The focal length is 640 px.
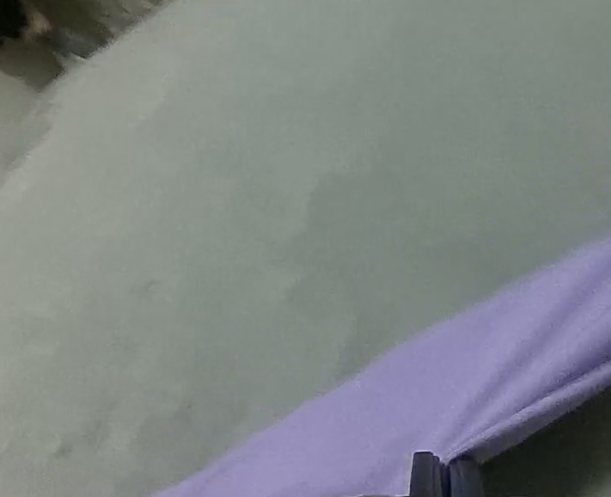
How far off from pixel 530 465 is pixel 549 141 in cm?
17.0

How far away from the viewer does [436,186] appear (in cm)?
30.6

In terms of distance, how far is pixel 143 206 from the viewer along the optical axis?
1.870ft

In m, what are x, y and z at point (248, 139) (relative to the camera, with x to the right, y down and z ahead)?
(-0.046, -0.086, 0.504)

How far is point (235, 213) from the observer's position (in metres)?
0.429

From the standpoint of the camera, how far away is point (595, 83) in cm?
28.2

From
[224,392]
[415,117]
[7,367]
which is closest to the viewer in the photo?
[224,392]

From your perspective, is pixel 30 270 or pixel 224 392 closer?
pixel 224 392

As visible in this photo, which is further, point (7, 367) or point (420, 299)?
point (7, 367)

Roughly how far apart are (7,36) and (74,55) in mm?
346

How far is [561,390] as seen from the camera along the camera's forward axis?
0.479 feet

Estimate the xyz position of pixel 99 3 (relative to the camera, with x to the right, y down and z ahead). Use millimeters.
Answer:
(-936, -1068, 2572)

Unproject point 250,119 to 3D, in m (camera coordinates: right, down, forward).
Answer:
(-0.048, -0.107, 0.531)

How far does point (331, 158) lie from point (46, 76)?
8.926 ft

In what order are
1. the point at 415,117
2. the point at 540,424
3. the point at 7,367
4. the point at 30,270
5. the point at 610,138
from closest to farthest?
the point at 540,424 < the point at 610,138 < the point at 415,117 < the point at 7,367 < the point at 30,270

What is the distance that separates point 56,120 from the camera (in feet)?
4.498

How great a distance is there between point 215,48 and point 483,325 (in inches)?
27.64

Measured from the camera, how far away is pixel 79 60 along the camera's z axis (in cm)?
267.3

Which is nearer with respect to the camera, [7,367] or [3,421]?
[3,421]

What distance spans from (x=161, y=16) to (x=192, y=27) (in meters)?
0.408

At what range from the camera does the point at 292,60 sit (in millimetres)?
566

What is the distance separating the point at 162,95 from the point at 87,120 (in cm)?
33.3

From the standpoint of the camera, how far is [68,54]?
105.33 inches
